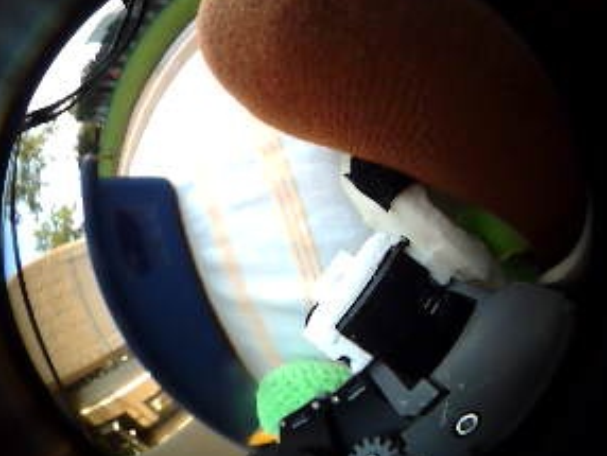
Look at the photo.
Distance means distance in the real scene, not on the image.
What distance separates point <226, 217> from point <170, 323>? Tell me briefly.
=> Around 11.0 cm, point to point.
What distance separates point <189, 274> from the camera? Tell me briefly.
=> Close to 13.3 cm.
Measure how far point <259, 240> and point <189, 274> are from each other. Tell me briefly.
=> roughly 9.6 cm
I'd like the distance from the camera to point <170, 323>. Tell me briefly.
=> 9.9 cm, roughly.
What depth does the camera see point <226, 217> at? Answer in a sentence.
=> Point <226, 217> sits about 11.2 cm away.
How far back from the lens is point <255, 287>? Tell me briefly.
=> Roughly 11.4 cm.
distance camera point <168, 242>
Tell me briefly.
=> About 11.8 cm from the camera.
